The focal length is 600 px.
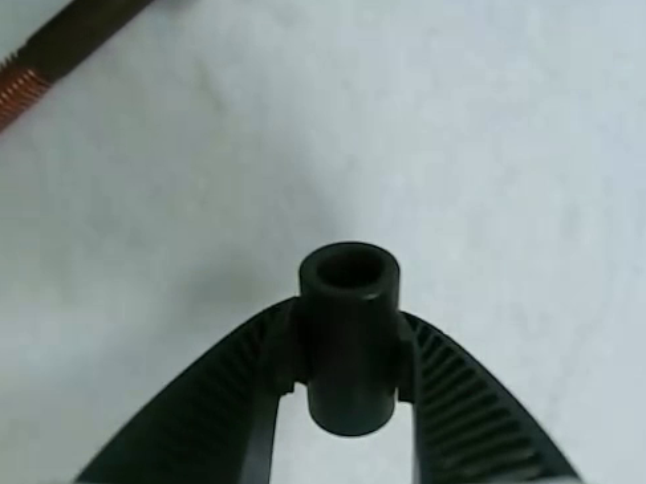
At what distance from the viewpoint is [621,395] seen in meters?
0.170

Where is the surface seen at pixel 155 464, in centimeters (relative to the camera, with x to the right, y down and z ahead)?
(-2.3, 3.1, 8.6)

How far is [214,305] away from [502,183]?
81mm

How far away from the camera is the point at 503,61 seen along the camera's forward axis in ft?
0.492

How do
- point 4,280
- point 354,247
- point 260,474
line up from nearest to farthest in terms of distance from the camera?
point 260,474
point 354,247
point 4,280

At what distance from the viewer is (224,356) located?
11.3cm

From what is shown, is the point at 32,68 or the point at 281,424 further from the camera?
the point at 281,424

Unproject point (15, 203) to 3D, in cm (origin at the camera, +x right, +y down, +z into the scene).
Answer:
(-7.2, -0.9, 14.6)

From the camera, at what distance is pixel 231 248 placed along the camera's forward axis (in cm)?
15.2

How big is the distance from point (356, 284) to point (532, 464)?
5.4 cm

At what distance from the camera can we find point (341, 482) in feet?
0.549

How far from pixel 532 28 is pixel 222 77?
7.9cm

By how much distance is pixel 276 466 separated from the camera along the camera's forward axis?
0.164m

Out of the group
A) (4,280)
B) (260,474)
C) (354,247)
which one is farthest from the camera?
(4,280)

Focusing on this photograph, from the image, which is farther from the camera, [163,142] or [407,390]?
[163,142]

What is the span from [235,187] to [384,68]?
0.155 ft

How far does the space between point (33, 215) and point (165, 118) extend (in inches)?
1.52

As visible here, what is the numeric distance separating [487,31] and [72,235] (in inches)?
4.47

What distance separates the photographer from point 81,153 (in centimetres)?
14.5

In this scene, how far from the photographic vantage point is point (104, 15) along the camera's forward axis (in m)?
0.129

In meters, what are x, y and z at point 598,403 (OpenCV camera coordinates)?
(0.079, 0.046, 0.170)

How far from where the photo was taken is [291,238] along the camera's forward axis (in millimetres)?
153

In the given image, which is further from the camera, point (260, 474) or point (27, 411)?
point (27, 411)
